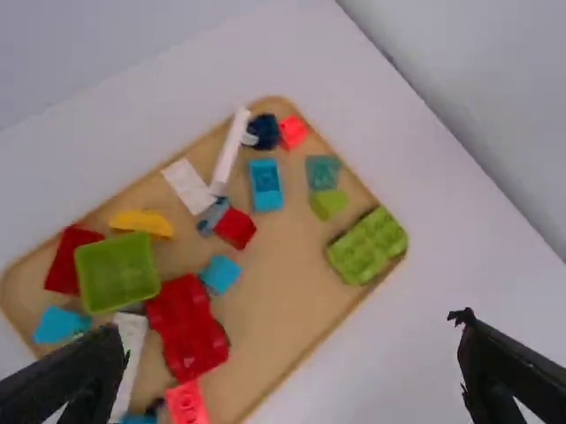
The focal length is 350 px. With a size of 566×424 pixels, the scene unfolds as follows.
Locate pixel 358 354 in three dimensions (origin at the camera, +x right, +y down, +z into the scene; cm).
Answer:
(7.7, 15.7, 38.8)

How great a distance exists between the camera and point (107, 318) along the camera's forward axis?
34.1 cm

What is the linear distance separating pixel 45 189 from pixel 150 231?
13.7cm

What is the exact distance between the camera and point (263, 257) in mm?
393

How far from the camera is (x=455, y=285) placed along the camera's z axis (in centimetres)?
43.2

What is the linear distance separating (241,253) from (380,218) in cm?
16.6

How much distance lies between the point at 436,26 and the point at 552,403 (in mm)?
495

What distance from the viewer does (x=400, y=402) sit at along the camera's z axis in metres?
0.382

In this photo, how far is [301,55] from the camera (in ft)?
1.577

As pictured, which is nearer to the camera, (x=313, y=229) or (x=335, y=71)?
(x=313, y=229)

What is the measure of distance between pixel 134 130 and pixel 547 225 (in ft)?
1.857

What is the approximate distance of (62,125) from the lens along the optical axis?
0.394m

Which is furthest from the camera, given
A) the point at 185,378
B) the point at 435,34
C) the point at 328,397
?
the point at 435,34

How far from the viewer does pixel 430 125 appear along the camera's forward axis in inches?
19.34

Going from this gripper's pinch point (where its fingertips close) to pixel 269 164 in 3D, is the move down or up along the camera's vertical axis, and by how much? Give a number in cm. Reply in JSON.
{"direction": "up", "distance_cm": 9.3}

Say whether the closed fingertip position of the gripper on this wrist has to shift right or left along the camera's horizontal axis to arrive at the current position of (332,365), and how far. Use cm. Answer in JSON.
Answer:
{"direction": "right", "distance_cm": 4.6}

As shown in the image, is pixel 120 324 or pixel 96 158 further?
pixel 96 158

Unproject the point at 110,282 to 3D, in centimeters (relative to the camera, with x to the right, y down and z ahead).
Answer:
(-16.7, 6.2, 31.9)

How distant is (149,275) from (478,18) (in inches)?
18.19

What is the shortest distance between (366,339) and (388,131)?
275 mm

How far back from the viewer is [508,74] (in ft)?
1.345

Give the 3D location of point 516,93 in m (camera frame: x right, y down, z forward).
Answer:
(0.274, -0.149, 0.416)

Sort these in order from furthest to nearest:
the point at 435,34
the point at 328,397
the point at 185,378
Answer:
1. the point at 435,34
2. the point at 328,397
3. the point at 185,378

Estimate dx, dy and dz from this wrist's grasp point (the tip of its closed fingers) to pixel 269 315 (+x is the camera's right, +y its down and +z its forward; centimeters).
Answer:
(-2.4, 7.6, 28.3)

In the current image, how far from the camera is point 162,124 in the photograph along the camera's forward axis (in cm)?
41.6

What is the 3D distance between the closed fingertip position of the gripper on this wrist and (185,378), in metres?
0.281

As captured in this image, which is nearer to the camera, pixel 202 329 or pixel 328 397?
pixel 202 329
